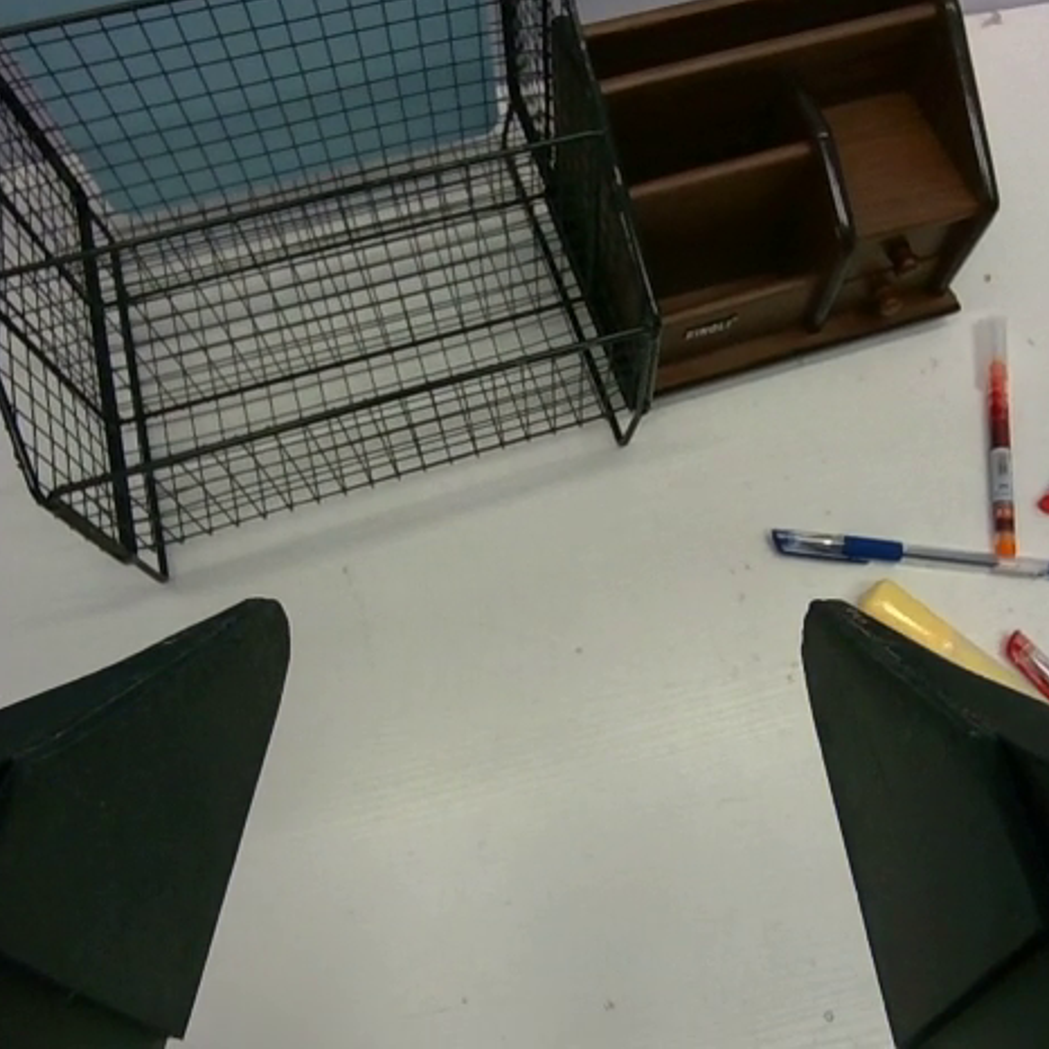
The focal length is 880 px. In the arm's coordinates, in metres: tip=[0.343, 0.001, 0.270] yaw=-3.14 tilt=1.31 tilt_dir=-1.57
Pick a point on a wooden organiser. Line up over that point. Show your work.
Wooden organiser: pixel (798, 120)
Spot straight below the gripper: (564, 805)
Offset right in the image ≈ 0.111 m
Offset up in the image ≈ 0.295 m
Image right, in the arm's axes = (cos(yaw), sin(yaw)) = (cos(-3.14), sin(-3.14)) = (-1.000, -0.002)
Image up, in the arm's axes = (-sin(yaw), cos(yaw)) = (0.002, -1.000)
Move = offset right × image right + offset up × image up = 0.111 × (-1.000, -0.002) + 0.295 × (0.002, -1.000) = (-0.110, -0.295) m
Target = tip + move = (0.343, 0.001) + (-0.110, -0.295) = (0.233, -0.294) m
Length of the move = √((-0.110)² + (-0.295)²) = 0.315 m
Lined up before the move (within 0.02 m)? 0.315 ≥ 0.02, so no
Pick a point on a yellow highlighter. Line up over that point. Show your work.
Yellow highlighter: pixel (888, 599)
Spot straight below the gripper: (564, 805)
Offset right in the image ≈ 0.155 m
Offset up in the image ≈ 0.091 m
Image right, in the arm's axes = (cos(yaw), sin(yaw)) = (cos(-3.14), sin(-3.14)) = (-1.000, -0.002)
Image up, in the arm's axes = (-sin(yaw), cos(yaw)) = (0.002, -1.000)
Move = offset right × image right + offset up × image up = 0.155 × (-1.000, -0.002) + 0.091 × (0.002, -1.000) = (-0.155, -0.091) m
Target = tip + move = (0.343, 0.001) + (-0.155, -0.091) = (0.188, -0.090) m
Length of the move = √((-0.155)² + (-0.091)²) = 0.180 m
Lined up before the move (within 0.02 m)? 0.180 ≥ 0.02, so no
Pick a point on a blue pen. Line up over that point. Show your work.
Blue pen: pixel (798, 543)
Spot straight below the gripper: (564, 805)
Offset right in the image ≈ 0.118 m
Offset up in the image ≈ 0.125 m
Image right, in the arm's axes = (cos(yaw), sin(yaw)) = (cos(-3.14), sin(-3.14)) = (-1.000, -0.002)
Image up, in the arm's axes = (-sin(yaw), cos(yaw)) = (0.002, -1.000)
Move = offset right × image right + offset up × image up = 0.118 × (-1.000, -0.002) + 0.125 × (0.002, -1.000) = (-0.118, -0.125) m
Target = tip + move = (0.343, 0.001) + (-0.118, -0.125) = (0.225, -0.124) m
Length of the move = √((-0.118)² + (-0.125)²) = 0.172 m
Lined up before the move (within 0.02 m)? 0.172 ≥ 0.02, so no
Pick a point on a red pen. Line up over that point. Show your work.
Red pen: pixel (1023, 653)
Spot straight below the gripper: (564, 805)
Offset right in the image ≈ 0.222 m
Offset up in the image ≈ 0.068 m
Image right, in the arm's axes = (cos(yaw), sin(yaw)) = (cos(-3.14), sin(-3.14)) = (-1.000, -0.002)
Image up, in the arm's axes = (-sin(yaw), cos(yaw)) = (0.002, -1.000)
Move = offset right × image right + offset up × image up = 0.222 × (-1.000, -0.002) + 0.068 × (0.002, -1.000) = (-0.222, -0.068) m
Target = tip + move = (0.343, 0.001) + (-0.222, -0.068) = (0.121, -0.067) m
Length of the move = √((-0.222)² + (-0.068)²) = 0.232 m
Lined up before the move (within 0.02 m)? 0.232 ≥ 0.02, so no
